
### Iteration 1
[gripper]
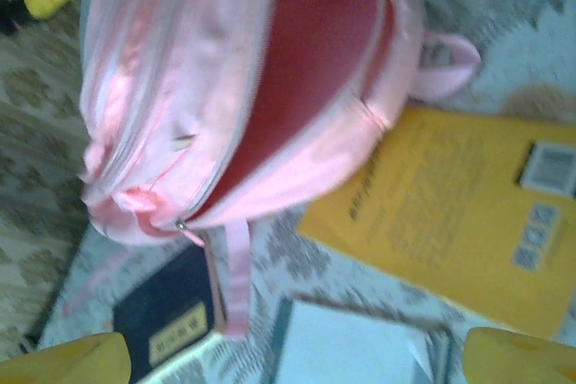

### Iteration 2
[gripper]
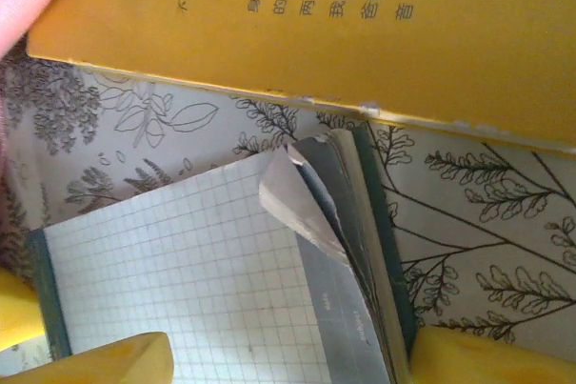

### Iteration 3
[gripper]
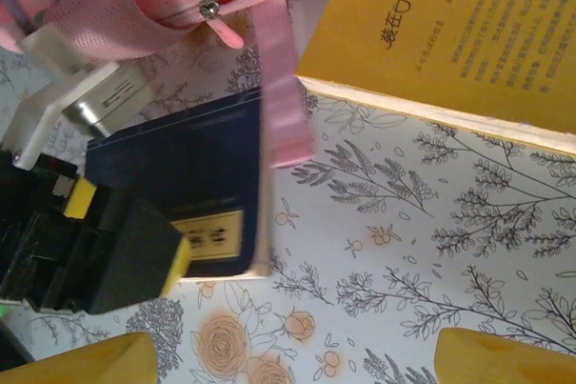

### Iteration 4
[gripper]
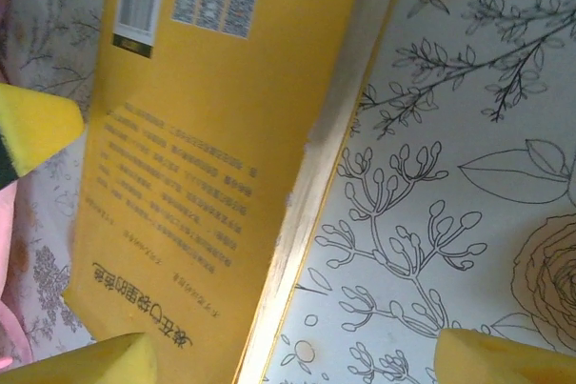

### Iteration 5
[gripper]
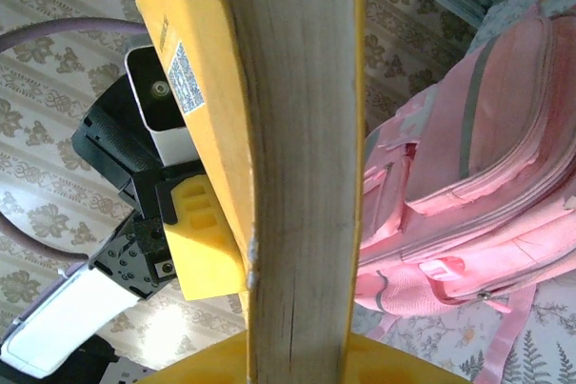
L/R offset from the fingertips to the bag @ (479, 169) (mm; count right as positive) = 159
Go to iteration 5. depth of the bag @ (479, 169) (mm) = 312
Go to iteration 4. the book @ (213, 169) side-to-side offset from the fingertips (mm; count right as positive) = -30
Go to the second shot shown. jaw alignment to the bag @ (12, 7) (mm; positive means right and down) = -88, -79
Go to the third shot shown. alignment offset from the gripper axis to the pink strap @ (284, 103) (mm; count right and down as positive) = -5, -28
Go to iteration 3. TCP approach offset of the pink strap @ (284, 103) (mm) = 189
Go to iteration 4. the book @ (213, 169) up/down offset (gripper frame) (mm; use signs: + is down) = -25
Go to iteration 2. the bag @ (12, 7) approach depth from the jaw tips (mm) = 62
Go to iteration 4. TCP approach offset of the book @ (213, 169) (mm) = 63
